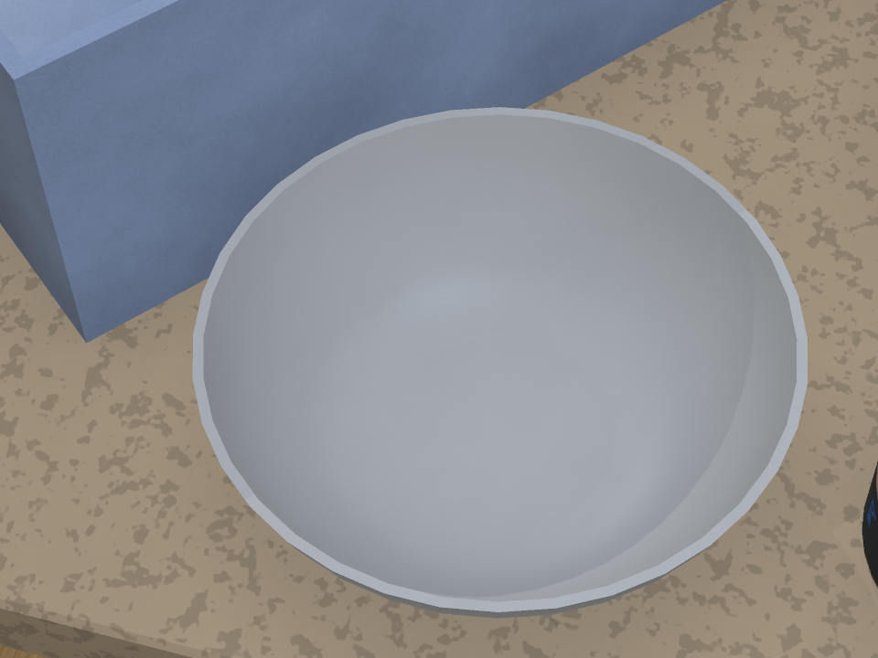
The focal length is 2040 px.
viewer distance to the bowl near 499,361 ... 24.4 in
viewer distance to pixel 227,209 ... 24.7 in
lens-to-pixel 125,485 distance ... 23.7 in
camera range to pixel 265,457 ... 22.7 in
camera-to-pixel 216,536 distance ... 23.3 in
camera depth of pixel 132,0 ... 28.1 in
